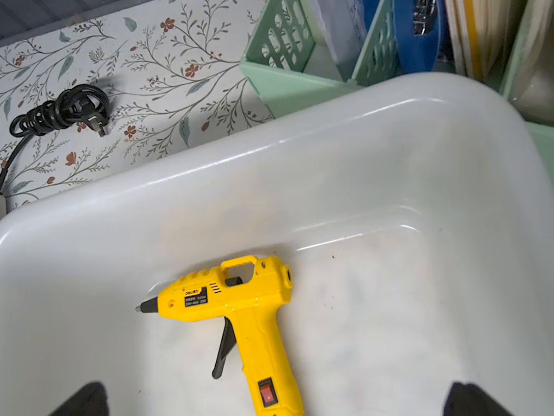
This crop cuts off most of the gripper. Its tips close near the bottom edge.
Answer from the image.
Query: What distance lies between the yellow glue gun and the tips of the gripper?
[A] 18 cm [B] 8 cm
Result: [A]
